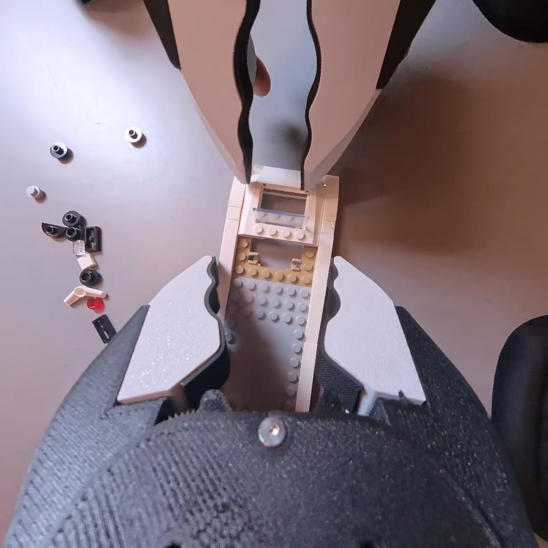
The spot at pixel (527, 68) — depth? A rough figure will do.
0.16 m
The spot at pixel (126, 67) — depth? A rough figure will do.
0.16 m
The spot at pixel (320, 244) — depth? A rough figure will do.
0.14 m
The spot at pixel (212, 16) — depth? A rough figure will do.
0.08 m
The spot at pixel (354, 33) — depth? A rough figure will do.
0.07 m
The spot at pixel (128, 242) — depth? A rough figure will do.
0.15 m
